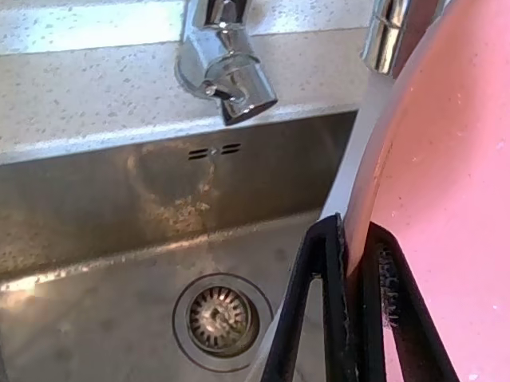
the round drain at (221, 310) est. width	0.106 m.
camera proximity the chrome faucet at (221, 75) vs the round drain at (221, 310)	The chrome faucet.
